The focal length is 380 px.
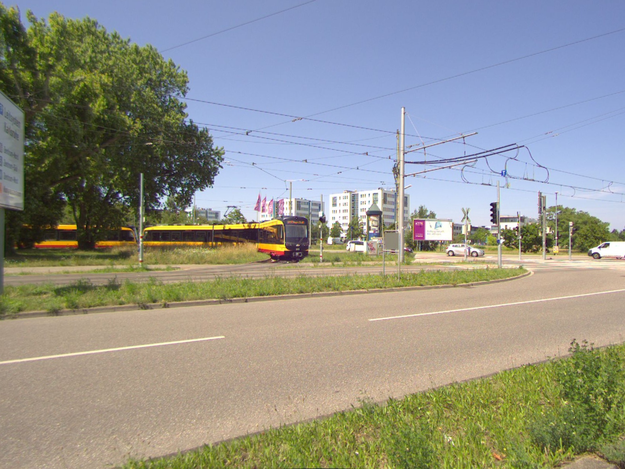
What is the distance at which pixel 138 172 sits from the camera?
34.4m

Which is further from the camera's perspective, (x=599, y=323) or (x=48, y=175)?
(x=48, y=175)

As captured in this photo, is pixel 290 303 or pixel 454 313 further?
pixel 290 303

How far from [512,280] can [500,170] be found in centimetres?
1074

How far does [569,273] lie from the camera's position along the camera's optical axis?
17553 millimetres

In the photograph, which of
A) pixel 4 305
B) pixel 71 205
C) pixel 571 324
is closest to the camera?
pixel 571 324

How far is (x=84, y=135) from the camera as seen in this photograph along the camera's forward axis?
25.5 metres

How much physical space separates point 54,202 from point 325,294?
4150 cm

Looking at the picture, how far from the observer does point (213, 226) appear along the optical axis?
50434mm

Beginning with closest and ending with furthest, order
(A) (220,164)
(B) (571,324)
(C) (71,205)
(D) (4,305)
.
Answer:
1. (B) (571,324)
2. (D) (4,305)
3. (C) (71,205)
4. (A) (220,164)

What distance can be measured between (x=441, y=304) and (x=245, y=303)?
4738mm

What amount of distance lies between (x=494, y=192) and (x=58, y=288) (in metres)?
19.1

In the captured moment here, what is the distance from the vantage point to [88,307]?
27.7ft

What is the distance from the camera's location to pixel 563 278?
51.1 ft

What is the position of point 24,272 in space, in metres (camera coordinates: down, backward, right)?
(1.44, -15.53, -11.41)

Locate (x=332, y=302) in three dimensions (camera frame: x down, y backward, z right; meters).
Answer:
(1.61, -9.43, 0.48)

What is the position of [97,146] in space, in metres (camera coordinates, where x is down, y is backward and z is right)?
(-5.94, -27.52, -15.10)

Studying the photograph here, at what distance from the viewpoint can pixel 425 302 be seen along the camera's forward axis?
9.56 m

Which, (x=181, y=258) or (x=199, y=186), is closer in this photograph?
(x=181, y=258)

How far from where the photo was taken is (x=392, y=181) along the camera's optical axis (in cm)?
3359

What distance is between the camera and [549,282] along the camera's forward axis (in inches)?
557

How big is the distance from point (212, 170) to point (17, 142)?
96.3 ft

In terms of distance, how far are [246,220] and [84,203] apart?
52.8 feet
